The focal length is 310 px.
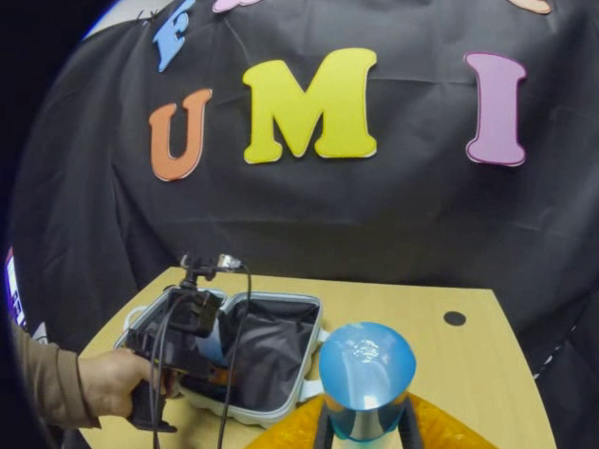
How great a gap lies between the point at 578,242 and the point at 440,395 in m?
0.691

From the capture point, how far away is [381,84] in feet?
2.360

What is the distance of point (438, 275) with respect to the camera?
2.675ft

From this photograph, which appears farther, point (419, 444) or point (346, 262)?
point (346, 262)

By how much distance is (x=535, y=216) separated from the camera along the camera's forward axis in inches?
26.94

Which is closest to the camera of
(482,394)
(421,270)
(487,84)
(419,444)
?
(419,444)

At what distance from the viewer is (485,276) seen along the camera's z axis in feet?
2.537

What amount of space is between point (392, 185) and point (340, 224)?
0.185 metres

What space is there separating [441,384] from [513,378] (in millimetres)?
157

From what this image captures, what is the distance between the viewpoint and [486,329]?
0.597m

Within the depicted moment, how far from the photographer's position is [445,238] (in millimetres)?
778

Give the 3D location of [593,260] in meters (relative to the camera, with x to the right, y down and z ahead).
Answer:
(0.899, 0.061, 0.646)

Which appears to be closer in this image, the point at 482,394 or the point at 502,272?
the point at 482,394

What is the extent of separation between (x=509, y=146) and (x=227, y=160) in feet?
2.579

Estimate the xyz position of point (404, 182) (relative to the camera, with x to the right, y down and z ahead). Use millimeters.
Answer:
(262, -130, 765)

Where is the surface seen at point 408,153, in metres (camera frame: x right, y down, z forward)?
(0.264, -0.216, 0.744)

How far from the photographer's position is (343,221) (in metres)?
0.846

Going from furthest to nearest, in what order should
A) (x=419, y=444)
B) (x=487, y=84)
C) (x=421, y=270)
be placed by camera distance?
(x=421, y=270), (x=487, y=84), (x=419, y=444)

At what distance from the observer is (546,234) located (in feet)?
2.244

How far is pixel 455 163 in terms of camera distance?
0.715 meters

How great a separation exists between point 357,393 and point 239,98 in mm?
956

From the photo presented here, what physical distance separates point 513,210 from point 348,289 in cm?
53.0

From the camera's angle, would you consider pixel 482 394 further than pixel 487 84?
No
